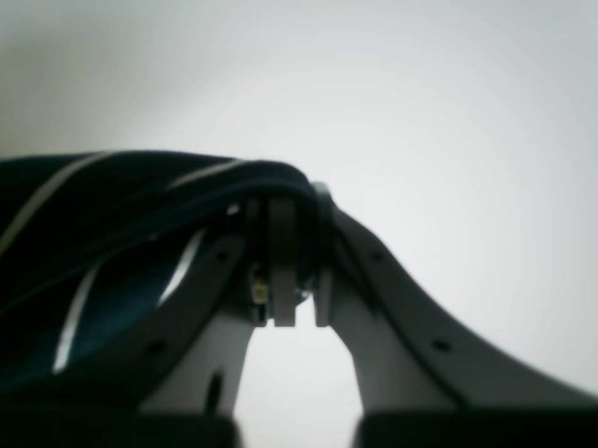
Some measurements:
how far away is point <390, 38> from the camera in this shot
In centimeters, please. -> Point <390, 38> sits about 38.1 cm away.
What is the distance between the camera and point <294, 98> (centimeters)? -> 41.5 cm.
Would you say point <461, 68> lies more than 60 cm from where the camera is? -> no
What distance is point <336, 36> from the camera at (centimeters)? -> 38.4 cm, roughly.
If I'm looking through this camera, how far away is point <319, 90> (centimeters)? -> I'd say 40.9 cm.
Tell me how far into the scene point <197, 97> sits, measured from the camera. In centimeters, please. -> The camera is 42.6 cm from point <197, 97>.
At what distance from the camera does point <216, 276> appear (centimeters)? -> Depth: 7.9 cm.
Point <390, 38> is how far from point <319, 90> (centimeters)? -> Close to 9.5 cm.
